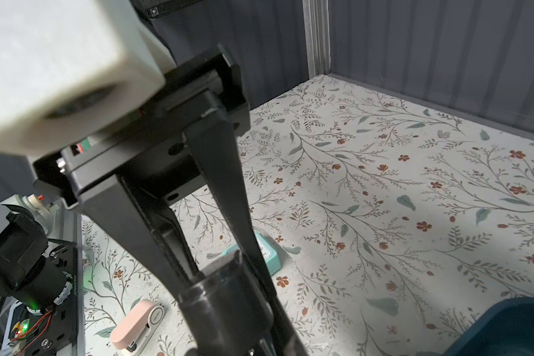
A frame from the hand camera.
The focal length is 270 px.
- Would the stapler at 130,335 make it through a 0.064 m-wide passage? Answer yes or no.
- Yes.
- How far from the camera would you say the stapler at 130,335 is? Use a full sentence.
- The depth of the stapler at 130,335 is 13.1 in.
